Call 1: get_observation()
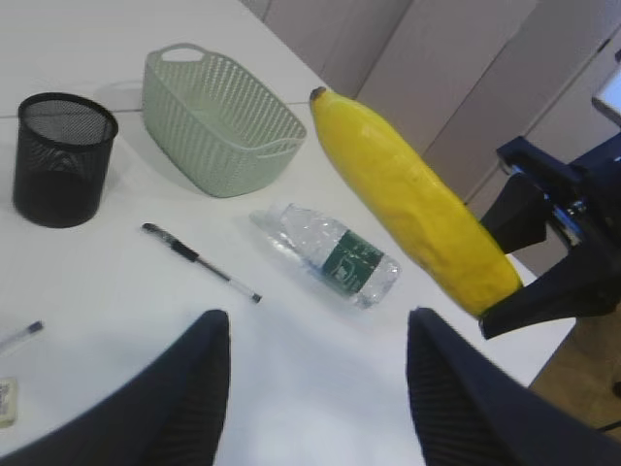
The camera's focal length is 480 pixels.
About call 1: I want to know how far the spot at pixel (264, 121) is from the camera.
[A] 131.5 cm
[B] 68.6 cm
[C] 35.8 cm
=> B
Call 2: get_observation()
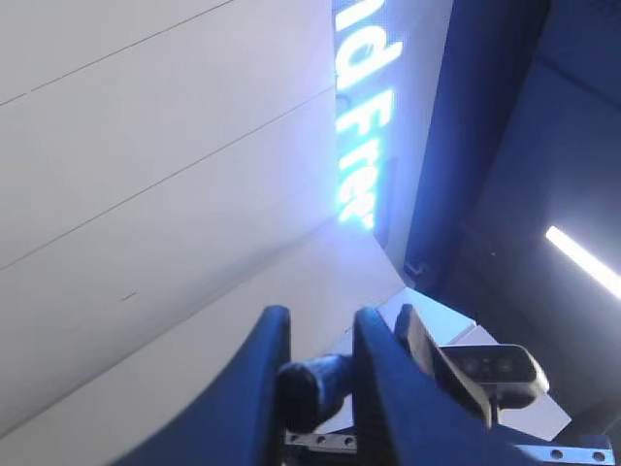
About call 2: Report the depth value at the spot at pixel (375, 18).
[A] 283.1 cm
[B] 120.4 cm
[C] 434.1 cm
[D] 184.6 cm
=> B
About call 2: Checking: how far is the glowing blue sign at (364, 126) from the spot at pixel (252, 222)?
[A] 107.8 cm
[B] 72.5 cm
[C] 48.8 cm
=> C
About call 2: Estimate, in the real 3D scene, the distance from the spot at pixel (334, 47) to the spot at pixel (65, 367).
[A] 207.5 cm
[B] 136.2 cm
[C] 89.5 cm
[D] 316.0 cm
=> B
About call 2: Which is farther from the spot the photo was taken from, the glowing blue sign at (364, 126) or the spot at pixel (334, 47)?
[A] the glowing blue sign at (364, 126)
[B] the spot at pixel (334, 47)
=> A
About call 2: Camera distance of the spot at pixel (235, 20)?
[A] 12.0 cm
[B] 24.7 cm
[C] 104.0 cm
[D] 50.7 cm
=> C
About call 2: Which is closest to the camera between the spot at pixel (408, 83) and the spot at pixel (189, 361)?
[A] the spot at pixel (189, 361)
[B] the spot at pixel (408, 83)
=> B
